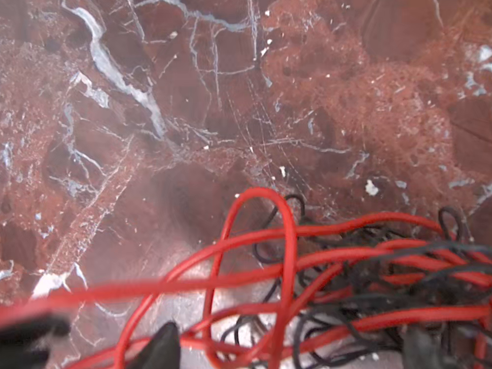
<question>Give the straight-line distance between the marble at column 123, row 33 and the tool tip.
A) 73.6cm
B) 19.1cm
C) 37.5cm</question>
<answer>B</answer>
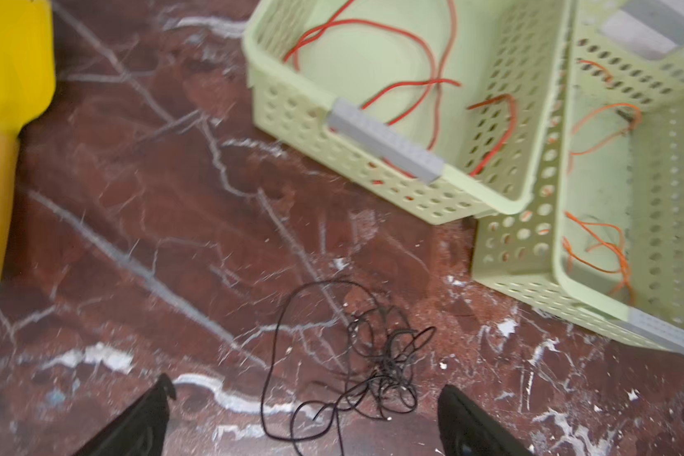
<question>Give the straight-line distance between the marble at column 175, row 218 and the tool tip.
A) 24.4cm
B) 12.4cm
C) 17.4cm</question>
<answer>C</answer>
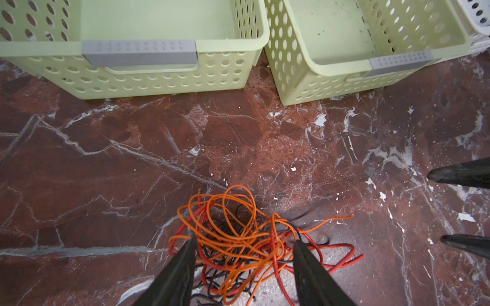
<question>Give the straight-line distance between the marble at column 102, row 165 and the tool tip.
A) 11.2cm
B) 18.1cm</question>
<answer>B</answer>
